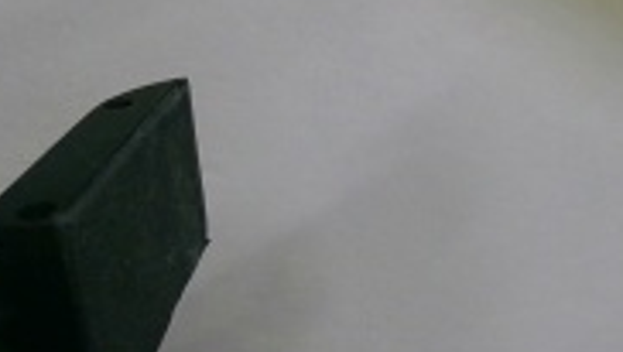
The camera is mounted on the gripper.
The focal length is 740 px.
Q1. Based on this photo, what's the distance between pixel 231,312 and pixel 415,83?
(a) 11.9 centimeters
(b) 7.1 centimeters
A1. (b)

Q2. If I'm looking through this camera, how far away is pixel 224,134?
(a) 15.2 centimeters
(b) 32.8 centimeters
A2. (a)

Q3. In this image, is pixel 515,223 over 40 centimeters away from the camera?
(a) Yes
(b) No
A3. (b)

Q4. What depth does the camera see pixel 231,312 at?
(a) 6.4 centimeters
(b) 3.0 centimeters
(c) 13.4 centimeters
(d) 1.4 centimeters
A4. (c)

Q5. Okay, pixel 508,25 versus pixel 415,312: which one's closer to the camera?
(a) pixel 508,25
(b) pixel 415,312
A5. (b)

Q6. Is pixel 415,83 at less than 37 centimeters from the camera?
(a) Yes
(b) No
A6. (a)

